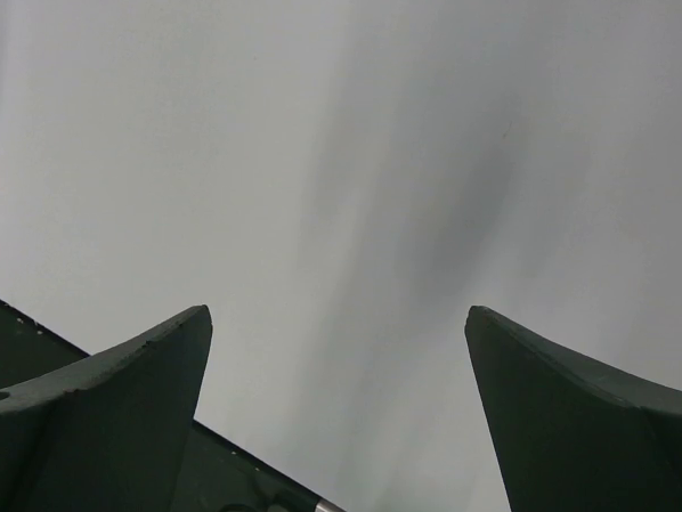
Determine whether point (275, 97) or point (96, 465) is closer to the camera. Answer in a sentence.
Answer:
Of the two, point (275, 97) and point (96, 465), the one nearest the camera is point (96, 465).
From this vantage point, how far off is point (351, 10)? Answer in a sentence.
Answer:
Point (351, 10) has a depth from the camera of 28.1 cm.
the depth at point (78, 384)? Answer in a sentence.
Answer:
Seen from the camera, point (78, 384) lies at a depth of 8.1 cm.
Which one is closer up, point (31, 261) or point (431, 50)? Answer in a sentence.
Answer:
In the comparison between point (31, 261) and point (431, 50), the closer to the camera is point (431, 50).
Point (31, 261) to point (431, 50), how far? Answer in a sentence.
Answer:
The estimated distance from point (431, 50) to point (31, 261) is 40.2 cm.
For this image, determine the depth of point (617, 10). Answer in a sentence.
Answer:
The z-distance from the camera to point (617, 10) is 23.2 cm.
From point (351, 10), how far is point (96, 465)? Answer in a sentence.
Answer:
As the crow flies, point (351, 10) to point (96, 465) is 28.3 cm.
